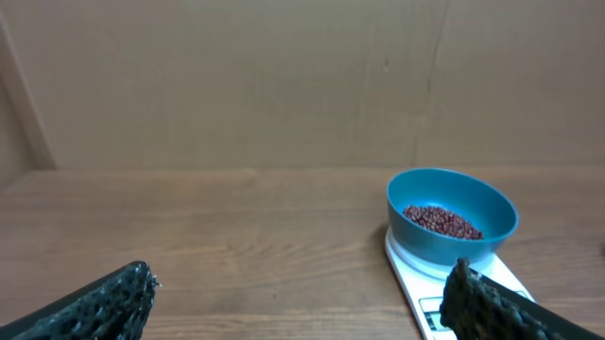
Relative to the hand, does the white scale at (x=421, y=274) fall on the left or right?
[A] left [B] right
[B] right
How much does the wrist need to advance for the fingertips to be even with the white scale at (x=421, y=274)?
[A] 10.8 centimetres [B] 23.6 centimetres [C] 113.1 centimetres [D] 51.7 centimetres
[B] 23.6 centimetres
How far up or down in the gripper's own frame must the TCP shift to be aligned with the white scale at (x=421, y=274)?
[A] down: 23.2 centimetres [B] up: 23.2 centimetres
[A] down: 23.2 centimetres
